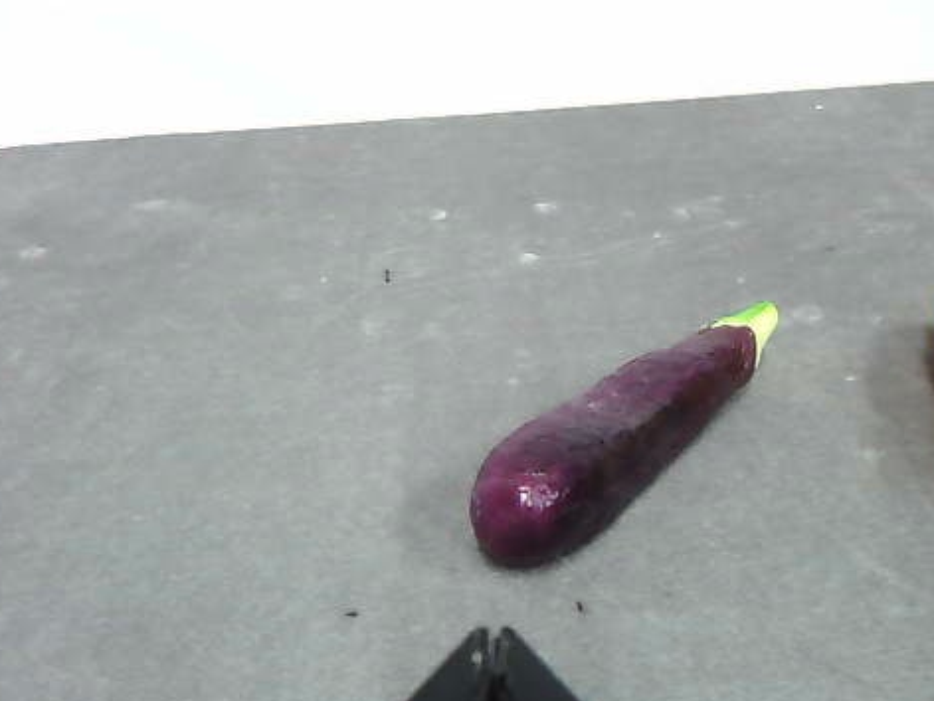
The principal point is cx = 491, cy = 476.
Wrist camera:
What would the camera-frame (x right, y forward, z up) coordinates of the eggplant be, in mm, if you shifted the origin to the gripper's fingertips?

(22, 140, 27)

